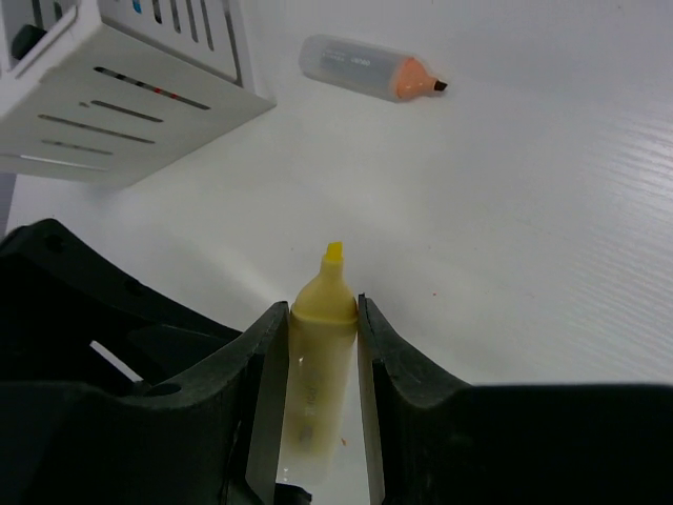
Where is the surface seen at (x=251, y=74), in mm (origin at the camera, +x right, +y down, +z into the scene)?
(-64, -134, 306)

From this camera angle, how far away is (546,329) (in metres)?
0.21

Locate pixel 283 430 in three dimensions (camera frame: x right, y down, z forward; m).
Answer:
(-0.021, 0.065, 0.154)

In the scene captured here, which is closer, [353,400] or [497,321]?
[497,321]

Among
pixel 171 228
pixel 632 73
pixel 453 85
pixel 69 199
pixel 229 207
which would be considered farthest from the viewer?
pixel 69 199

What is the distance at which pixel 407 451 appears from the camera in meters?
0.05

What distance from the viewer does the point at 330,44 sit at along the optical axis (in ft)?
0.87

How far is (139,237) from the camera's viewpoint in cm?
37.9

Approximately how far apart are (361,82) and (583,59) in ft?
0.39

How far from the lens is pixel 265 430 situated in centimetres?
9.1

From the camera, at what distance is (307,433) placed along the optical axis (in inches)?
6.13

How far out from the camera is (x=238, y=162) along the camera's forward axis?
12.46 inches

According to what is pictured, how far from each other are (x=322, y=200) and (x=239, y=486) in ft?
0.72

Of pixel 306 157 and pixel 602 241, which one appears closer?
pixel 602 241

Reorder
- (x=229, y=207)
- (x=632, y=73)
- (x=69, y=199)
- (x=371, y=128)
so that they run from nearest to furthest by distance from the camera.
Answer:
(x=632, y=73) < (x=371, y=128) < (x=229, y=207) < (x=69, y=199)

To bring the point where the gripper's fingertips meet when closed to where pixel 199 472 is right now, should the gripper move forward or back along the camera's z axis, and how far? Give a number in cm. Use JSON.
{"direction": "back", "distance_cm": 9.2}

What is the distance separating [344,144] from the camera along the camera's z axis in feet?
0.88

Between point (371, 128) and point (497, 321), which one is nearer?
point (497, 321)

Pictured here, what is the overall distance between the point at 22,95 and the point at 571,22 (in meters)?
0.29

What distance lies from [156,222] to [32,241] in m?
0.23

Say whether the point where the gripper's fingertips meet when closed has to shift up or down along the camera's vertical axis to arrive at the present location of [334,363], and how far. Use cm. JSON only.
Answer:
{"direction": "down", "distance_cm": 1.8}

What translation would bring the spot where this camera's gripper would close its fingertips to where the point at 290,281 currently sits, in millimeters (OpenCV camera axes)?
(-28, -1, 141)

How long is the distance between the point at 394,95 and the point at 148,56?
13.6cm

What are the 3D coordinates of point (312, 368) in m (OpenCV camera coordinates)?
(-0.009, 0.039, 0.144)

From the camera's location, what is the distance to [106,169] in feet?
1.12

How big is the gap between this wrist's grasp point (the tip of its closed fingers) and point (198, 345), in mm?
58

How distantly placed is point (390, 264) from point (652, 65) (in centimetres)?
15.8
